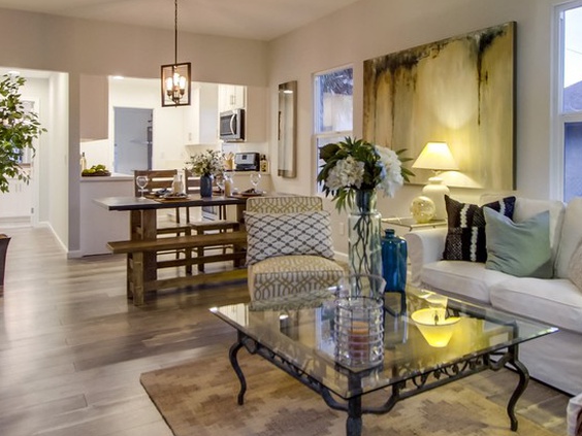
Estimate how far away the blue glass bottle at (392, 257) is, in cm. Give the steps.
Endpoints: (393, 229), (396, 292)
Real size ≈ 31.3 cm
Size in the image = √((396 − 393)² + (292 − 229)²) = 63 px
Focal length ≈ 510 px
Distance from the camera = focal length × real size ÷ size in the image = 510 × 31.3 ÷ 63 = 253.4 cm
